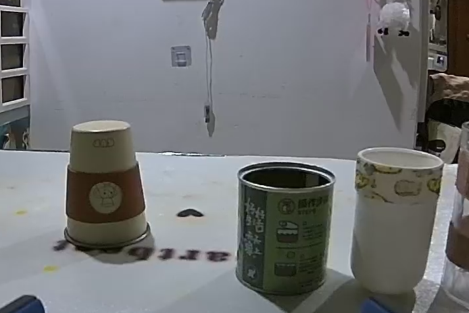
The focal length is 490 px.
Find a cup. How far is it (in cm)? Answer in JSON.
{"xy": [395, 182], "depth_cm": 30.7}
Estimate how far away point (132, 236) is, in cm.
43.7
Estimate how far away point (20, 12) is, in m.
1.270
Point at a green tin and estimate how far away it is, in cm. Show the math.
Position in the image: (282, 198)
Endpoints: (238, 227), (329, 228)
Size in pixels = sqrt((329 - 238)**2 + (228 - 227)**2) = 91 px
Real size ~ 6.6 cm
Depth = focal length * real size / size in pixels = 490 * 6.6 / 91 = 35.5 cm
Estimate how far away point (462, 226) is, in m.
0.313
